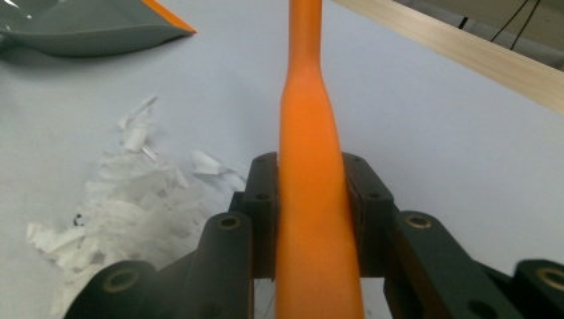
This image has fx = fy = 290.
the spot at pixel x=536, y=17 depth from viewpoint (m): 1.00
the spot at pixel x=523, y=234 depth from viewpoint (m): 0.16
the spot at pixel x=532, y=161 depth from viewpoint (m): 0.19
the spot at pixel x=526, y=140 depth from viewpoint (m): 0.20
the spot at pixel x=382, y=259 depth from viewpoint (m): 0.08
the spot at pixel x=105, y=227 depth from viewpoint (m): 0.16
